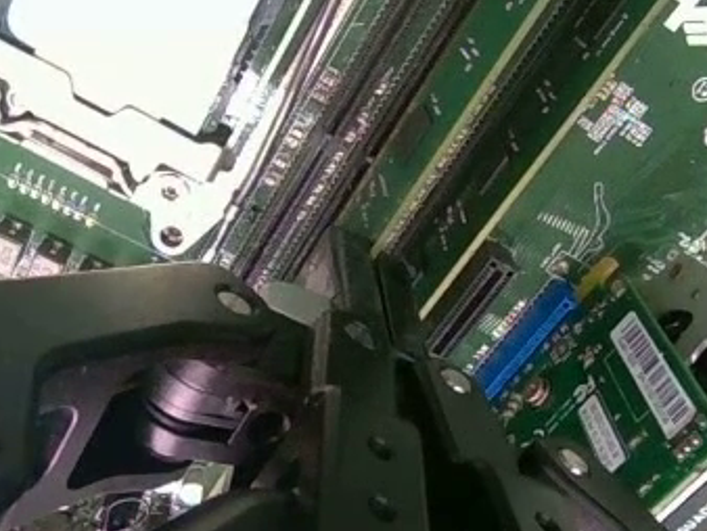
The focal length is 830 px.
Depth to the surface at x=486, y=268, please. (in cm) around 19.0 cm
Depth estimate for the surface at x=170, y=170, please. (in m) around 0.183 m
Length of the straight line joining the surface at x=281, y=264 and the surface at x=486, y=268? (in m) around 0.048 m
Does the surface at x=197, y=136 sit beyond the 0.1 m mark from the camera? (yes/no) yes
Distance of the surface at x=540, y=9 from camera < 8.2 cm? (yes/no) no
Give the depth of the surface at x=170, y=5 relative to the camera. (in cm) around 16.4 cm
